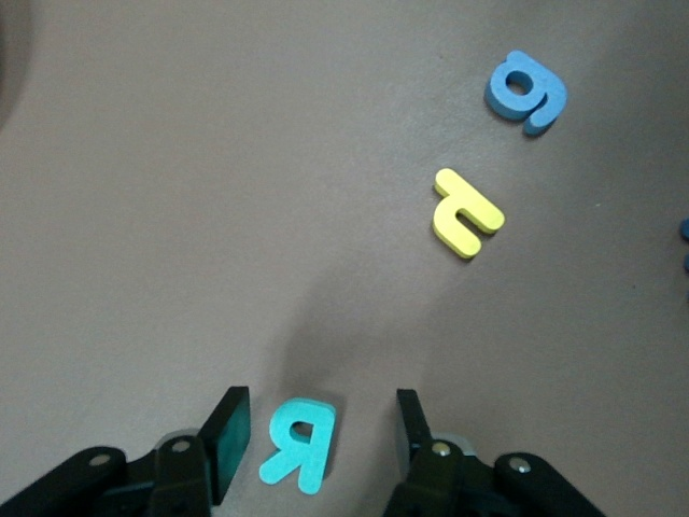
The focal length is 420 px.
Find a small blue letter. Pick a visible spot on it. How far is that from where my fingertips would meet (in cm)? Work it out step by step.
Where the fingertips would meet: at (321, 420), depth ≈ 16.4 cm
Small blue letter: at (297, 451), depth ≈ 16.7 cm
Forward = object depth − fingertip depth = 16.7 − 16.4 = 0.3 cm
Right of the fingertips ≈ -1.0 cm
Down from the fingertips ≈ 1.3 cm
Straight-line distance = √(forward² + right² + down²) = √(0.3² + (-1.0)² + 1.3²) = 1.7 cm
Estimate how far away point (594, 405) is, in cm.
16.5
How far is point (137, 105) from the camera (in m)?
0.20
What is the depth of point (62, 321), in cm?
18.7
